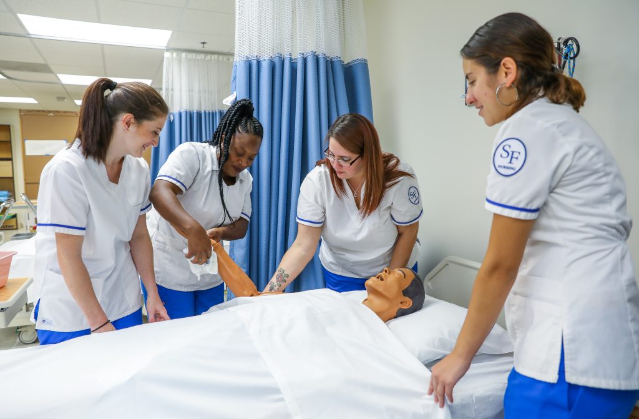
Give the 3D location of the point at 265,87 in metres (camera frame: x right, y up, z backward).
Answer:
(-0.27, 0.60, -2.06)

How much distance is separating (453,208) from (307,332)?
3.55 feet

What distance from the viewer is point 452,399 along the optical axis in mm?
1056

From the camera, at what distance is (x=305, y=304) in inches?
53.3

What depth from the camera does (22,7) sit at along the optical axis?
331cm

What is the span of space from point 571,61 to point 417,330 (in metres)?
1.03

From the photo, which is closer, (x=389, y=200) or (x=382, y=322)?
(x=382, y=322)

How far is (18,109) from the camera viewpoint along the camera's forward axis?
9047 mm

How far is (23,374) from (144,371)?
0.27m

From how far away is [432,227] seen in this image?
7.04 feet

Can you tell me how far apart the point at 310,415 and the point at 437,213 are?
1336mm

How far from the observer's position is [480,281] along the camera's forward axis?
90cm

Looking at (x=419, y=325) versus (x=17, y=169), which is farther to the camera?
(x=17, y=169)

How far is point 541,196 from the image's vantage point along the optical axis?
80 cm

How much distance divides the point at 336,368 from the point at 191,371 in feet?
1.21

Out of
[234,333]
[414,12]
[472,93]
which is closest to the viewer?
[472,93]

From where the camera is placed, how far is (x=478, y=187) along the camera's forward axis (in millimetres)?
1821

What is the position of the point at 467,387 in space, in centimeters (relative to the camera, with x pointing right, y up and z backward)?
(42, -50, -117)

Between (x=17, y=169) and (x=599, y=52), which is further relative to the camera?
(x=17, y=169)

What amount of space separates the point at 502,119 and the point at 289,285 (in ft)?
4.81

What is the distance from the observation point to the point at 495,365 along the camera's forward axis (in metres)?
1.27

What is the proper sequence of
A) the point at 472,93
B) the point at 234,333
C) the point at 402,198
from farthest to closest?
1. the point at 402,198
2. the point at 234,333
3. the point at 472,93

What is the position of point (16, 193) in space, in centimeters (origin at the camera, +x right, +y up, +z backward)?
(-659, 34, -909)
